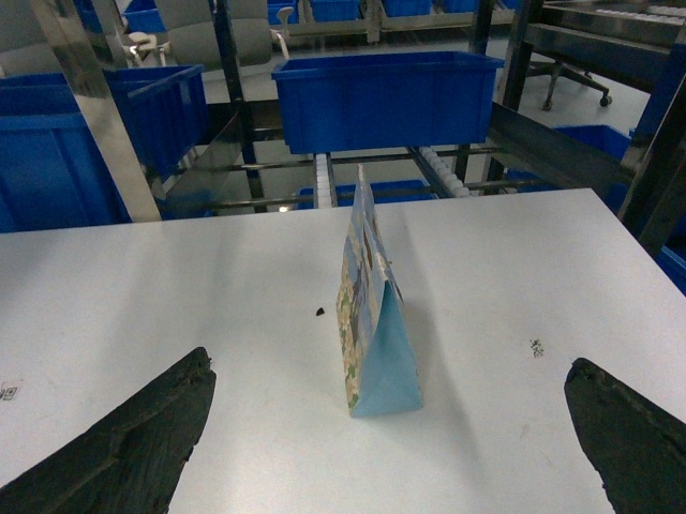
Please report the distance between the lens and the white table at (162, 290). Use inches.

17.9 inches

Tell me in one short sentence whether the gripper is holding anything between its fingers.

No, the gripper isn't holding anything.

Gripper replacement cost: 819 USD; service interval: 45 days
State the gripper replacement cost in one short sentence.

The gripper replacement cost is 819 USD.

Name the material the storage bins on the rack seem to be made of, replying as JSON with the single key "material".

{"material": "plastic"}

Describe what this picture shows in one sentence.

A light blue patterned carton stands on a white table between two dark gripper fingers, with a metal rack of blue bins behind it.

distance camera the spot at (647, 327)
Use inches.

15.5 inches

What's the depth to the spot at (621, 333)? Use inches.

15.3 inches

